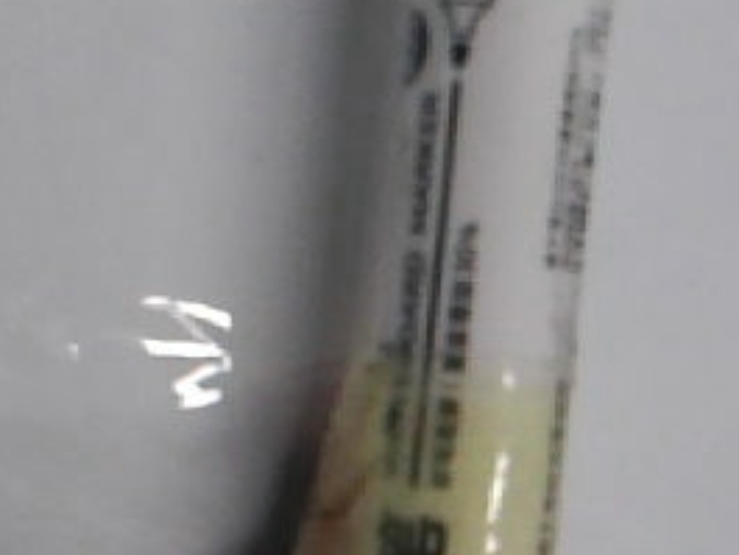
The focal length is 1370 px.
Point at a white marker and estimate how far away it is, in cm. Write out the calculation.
Location: (425, 542)
Endpoints: (337, 412), (561, 436)
Size in the image = √((561 − 337)² + (436 − 412)²) = 225 px
True size ≈ 1.7 cm
Distance = focal length × true size / size in the image = 1370 × 1.7 / 225 = 10.4 cm
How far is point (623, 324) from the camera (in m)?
0.129
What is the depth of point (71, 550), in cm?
11.1
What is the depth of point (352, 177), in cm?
11.6
